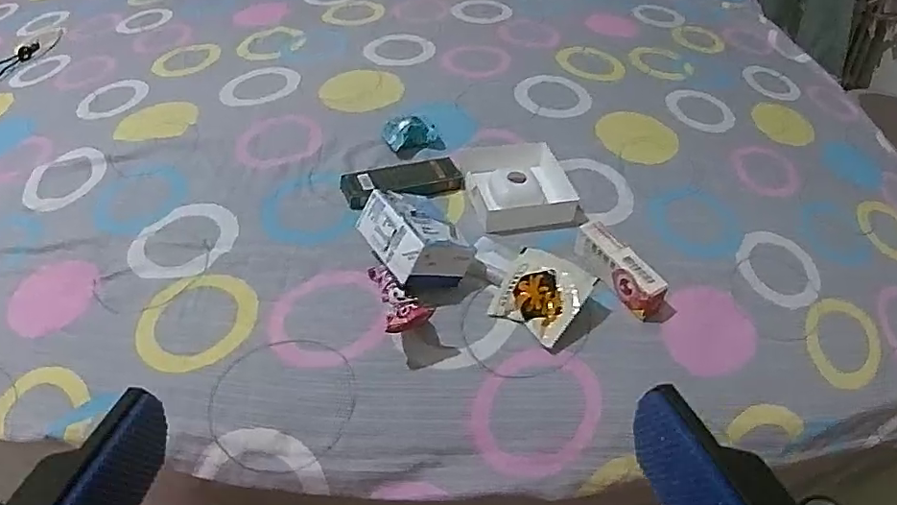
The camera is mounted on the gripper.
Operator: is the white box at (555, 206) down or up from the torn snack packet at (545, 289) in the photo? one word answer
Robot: up
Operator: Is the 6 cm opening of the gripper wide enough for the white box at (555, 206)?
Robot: no
